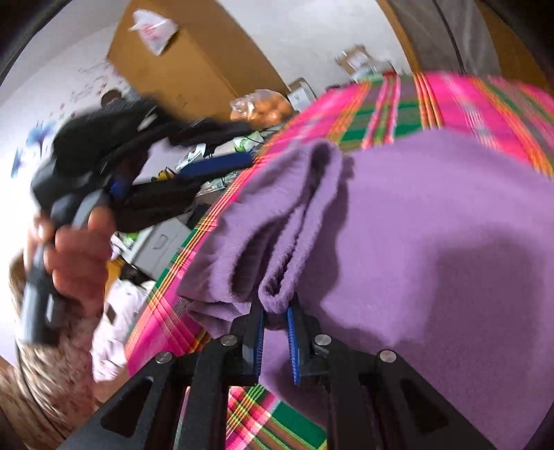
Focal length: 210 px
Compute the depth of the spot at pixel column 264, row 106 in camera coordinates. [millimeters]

844 millimeters

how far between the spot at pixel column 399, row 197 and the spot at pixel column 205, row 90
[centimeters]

137.2 centimeters

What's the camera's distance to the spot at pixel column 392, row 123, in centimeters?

20.3 centimeters

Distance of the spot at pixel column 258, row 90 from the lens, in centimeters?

81.6 centimeters

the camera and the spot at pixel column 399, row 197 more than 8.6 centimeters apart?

yes

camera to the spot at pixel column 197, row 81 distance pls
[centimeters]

96.0 centimeters

